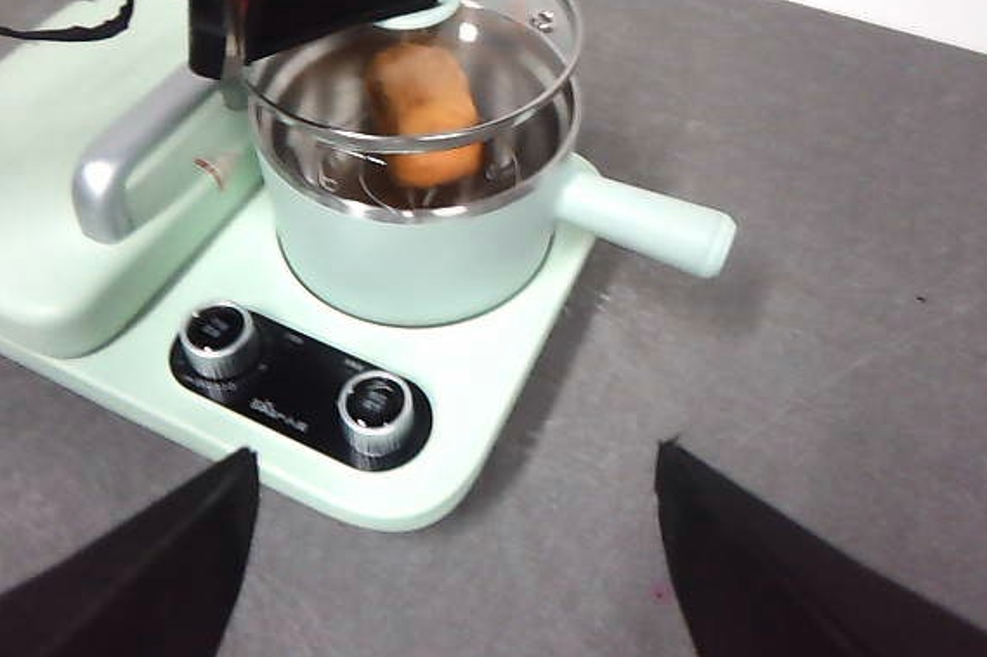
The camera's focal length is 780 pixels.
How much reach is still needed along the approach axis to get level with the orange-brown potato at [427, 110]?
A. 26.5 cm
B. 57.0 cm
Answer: A. 26.5 cm
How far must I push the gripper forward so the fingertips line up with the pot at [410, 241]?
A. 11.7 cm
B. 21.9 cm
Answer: B. 21.9 cm
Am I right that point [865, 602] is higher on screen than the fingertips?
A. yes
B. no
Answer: B. no
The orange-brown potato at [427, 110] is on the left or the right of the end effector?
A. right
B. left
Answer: B. left
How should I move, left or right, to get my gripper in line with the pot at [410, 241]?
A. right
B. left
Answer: B. left
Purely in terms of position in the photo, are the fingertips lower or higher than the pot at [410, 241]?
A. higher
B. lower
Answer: B. lower
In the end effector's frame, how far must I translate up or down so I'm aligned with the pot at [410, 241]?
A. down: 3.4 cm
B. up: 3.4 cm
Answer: A. down: 3.4 cm
